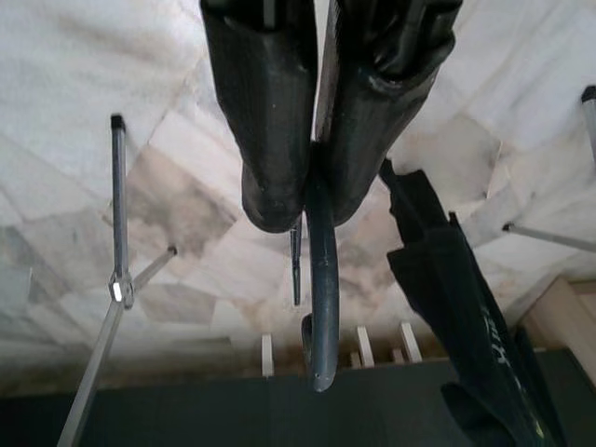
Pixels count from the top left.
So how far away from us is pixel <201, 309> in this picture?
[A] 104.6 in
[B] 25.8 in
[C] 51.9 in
C
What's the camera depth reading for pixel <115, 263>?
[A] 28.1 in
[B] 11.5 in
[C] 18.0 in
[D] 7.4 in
A
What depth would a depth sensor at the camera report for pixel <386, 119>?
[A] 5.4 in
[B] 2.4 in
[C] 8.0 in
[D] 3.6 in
B
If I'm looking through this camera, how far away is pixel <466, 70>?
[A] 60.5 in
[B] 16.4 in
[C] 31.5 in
C
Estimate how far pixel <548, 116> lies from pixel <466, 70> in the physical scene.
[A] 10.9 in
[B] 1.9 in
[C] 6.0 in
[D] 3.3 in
A
